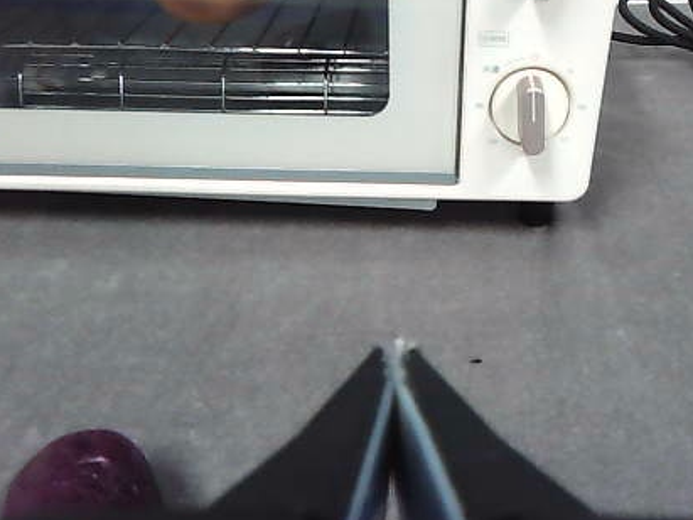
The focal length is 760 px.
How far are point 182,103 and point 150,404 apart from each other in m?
0.143

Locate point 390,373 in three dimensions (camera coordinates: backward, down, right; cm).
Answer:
(-11.7, 1.7, 0.7)

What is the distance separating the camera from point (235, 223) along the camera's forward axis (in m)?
0.409

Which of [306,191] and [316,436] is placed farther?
[306,191]

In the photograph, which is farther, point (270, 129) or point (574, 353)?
point (270, 129)

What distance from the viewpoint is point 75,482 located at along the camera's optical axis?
22.6 cm

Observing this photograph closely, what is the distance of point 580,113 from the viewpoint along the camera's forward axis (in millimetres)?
343

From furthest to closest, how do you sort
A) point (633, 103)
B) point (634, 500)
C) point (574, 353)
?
point (633, 103) → point (574, 353) → point (634, 500)

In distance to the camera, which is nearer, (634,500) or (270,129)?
(634,500)

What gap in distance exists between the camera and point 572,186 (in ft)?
1.204

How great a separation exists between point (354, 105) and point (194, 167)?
0.088 m

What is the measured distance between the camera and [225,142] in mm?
372

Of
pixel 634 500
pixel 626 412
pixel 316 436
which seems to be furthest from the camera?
pixel 626 412

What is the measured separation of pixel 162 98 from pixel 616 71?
380 mm

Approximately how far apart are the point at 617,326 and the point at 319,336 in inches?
5.19

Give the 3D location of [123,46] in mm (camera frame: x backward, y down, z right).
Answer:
(-349, -97, -101)

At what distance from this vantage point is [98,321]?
34.4 centimetres

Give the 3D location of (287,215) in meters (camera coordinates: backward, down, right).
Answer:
(-0.414, -0.024, -0.032)

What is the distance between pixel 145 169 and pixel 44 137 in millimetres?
49

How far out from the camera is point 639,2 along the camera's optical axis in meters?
0.647

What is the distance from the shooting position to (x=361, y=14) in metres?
0.328

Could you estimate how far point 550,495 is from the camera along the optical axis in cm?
8.4

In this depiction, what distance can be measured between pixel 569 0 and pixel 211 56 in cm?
16.1
